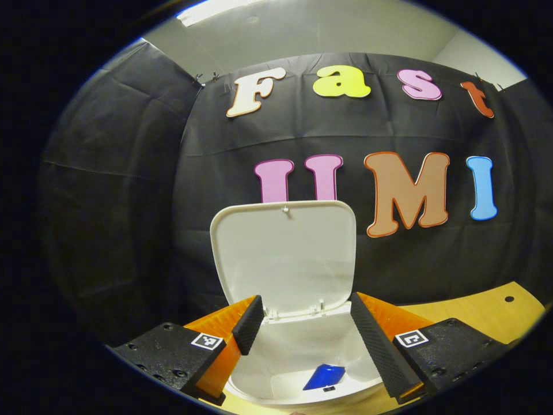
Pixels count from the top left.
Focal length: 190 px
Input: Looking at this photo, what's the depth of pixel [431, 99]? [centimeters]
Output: 38.4cm
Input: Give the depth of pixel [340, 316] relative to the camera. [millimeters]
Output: 226mm
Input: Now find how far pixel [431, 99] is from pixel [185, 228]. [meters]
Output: 1.190m
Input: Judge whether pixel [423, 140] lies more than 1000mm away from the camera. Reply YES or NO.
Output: NO
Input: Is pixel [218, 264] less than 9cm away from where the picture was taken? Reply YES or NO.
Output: NO
